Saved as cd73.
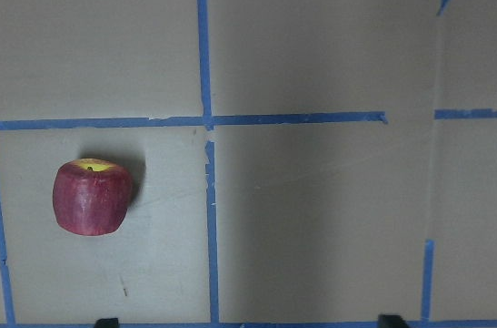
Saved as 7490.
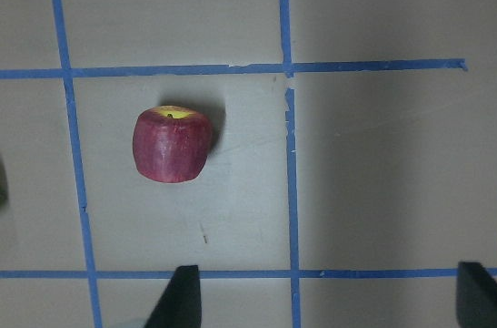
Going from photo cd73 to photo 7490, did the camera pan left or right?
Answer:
left
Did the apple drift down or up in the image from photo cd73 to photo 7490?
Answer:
up
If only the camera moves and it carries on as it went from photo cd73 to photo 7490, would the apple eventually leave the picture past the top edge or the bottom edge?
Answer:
the top edge
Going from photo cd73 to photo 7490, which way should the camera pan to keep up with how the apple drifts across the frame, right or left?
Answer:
right
